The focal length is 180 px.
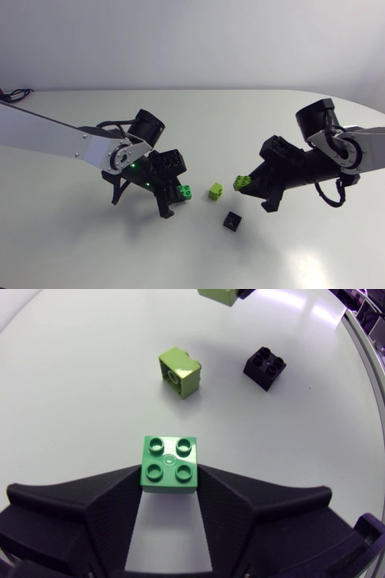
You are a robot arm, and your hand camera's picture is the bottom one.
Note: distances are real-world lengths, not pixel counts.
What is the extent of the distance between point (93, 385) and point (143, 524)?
0.139 m

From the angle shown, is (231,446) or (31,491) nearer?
(31,491)

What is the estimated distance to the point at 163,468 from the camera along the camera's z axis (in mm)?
98

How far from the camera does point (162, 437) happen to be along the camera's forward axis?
0.348ft

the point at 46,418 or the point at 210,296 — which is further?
the point at 46,418

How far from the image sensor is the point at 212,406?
0.156 m

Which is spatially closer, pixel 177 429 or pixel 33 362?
pixel 177 429

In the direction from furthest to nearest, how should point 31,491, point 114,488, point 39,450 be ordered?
point 39,450, point 114,488, point 31,491

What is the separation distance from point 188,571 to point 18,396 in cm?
27.8

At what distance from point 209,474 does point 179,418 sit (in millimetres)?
78

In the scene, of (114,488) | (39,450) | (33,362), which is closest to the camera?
(114,488)

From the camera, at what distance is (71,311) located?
216 mm

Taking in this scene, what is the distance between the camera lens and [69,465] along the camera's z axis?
0.133 m

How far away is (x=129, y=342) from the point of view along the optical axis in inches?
7.15

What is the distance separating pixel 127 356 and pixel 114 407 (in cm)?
6.3

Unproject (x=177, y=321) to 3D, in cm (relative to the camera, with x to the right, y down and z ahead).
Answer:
(-1.5, -13.8, 19.6)

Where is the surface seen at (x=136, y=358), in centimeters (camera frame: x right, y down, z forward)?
(-5.8, -7.8, 17.3)

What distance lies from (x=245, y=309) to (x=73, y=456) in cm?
28.3

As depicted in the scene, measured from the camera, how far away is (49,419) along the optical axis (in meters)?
0.147

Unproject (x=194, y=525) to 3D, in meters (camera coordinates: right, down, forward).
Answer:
(0.003, 0.068, 0.124)

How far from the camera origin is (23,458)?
0.130m

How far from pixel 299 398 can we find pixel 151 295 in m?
0.258

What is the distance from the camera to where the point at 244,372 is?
0.553 feet
